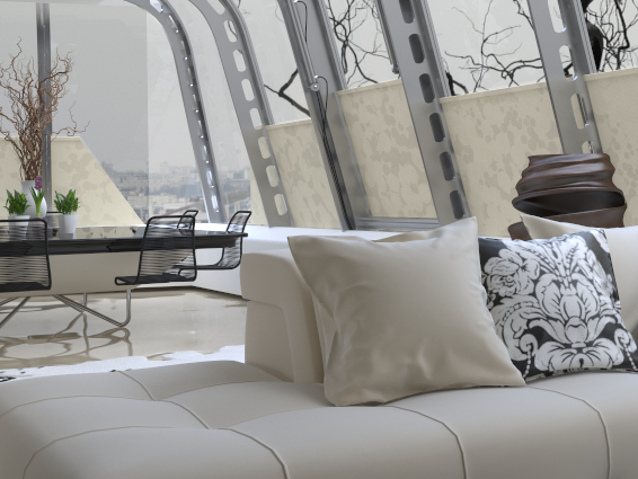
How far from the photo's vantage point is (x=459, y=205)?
7.45 m

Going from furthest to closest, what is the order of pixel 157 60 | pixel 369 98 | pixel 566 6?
pixel 157 60 → pixel 369 98 → pixel 566 6

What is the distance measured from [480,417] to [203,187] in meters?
9.23

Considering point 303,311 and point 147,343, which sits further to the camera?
point 147,343

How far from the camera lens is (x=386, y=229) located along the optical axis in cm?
832

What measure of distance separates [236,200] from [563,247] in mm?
8453

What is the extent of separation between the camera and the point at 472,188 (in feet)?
23.7

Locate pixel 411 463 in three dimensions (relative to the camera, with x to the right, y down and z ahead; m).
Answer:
(0.22, 0.52, 2.33)

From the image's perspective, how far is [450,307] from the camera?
9.24 ft

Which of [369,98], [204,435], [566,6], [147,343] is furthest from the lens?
[369,98]

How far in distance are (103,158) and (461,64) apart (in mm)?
5628

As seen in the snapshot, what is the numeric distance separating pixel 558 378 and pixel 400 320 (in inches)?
21.2

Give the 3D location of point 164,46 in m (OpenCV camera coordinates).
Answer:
(-1.71, -2.14, 11.15)

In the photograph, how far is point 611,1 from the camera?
5532mm

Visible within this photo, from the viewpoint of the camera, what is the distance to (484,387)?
2899mm

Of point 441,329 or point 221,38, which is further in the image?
point 221,38

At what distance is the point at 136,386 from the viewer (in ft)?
10.1

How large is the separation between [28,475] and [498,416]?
1.12m

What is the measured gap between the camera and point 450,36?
695 centimetres

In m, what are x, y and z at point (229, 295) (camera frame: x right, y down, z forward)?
(-0.93, 0.58, 10.62)

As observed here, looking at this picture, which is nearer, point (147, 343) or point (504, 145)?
point (504, 145)

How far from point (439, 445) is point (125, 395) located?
104cm

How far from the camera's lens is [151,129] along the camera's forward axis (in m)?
11.4
